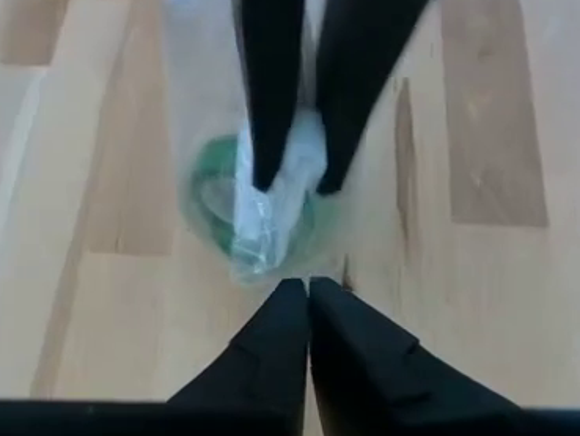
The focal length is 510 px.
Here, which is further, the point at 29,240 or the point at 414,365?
the point at 29,240

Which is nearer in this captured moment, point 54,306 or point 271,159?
point 271,159

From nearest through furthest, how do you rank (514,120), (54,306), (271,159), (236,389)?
1. (236,389)
2. (271,159)
3. (54,306)
4. (514,120)

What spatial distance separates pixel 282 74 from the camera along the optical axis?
9.3cm

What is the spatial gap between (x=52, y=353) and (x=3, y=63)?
0.175m

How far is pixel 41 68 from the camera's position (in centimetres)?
28.2

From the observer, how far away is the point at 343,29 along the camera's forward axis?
0.306ft

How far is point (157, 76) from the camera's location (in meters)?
0.279

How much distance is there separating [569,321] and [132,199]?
0.209 meters

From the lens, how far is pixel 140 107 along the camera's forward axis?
0.893 feet

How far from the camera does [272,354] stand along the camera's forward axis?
0.231 feet

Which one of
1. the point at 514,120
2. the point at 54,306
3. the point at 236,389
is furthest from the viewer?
the point at 514,120

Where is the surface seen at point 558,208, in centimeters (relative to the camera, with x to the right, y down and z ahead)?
(12.6, -0.4, 25.1)

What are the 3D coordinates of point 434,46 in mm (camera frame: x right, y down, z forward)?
(78, -94, 285)

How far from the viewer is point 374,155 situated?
0.261 m

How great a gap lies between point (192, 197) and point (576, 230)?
0.182 metres

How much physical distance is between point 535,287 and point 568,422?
0.726ft

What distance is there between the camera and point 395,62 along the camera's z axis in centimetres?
9.4

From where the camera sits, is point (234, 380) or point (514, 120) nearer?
point (234, 380)

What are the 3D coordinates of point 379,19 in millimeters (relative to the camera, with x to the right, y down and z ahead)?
(15, -34, 89)

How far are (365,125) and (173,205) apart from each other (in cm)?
16.9

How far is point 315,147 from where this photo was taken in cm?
10.0

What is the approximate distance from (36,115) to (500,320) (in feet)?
0.843
